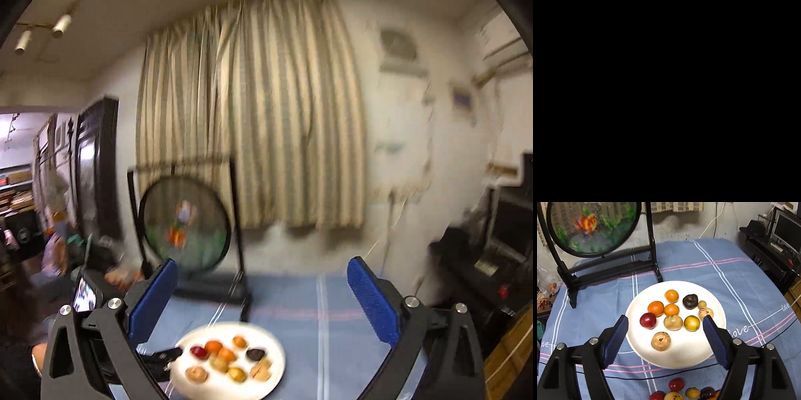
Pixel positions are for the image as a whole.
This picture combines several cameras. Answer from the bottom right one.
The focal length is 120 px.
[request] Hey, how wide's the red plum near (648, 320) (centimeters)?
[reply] About 4.0 centimeters.
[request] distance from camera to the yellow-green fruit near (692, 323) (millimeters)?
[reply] About 271 millimeters.
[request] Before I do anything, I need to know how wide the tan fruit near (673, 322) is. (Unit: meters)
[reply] About 0.046 meters.
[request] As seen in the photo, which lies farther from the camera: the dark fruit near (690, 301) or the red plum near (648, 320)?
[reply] The dark fruit.
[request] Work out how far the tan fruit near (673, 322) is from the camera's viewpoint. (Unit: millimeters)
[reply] About 277 millimeters.
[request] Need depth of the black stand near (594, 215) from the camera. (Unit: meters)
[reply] About 0.272 meters.
